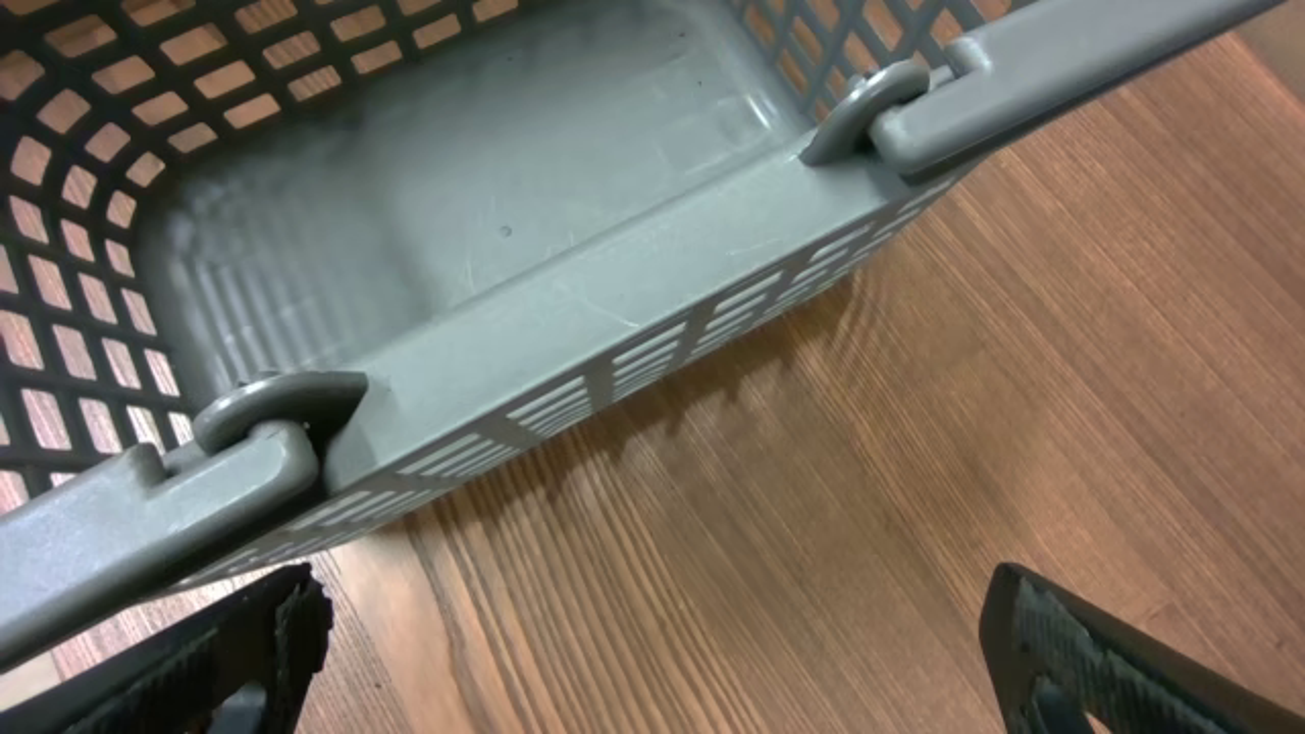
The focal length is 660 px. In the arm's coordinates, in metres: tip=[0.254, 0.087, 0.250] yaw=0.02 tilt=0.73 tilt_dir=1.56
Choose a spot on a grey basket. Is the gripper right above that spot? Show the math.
Grey basket: pixel (451, 206)
Going straight down, the gripper lands at: (635, 565)
Offset right in the picture: about -0.106 m
Offset up in the picture: about 0.192 m
Picture right, in the arm's axes = (cos(yaw), sin(yaw)) = (cos(0.02), sin(0.02)) = (1.000, 0.020)
Picture up, in the arm's axes = (-sin(yaw), cos(yaw)) = (-0.020, 1.000)
Move = offset right * picture right + offset up * picture up = -0.106 * (1.000, 0.020) + 0.192 * (-0.020, 1.000) = (-0.110, 0.190) m
Target = tip + move = (0.254, 0.087) + (-0.110, 0.190) = (0.144, 0.277) m
Length of the move = sqrt((-0.110)^2 + 0.190^2) = 0.220 m
Lined up (within 0.02 m)? 0.220 >= 0.02, so no
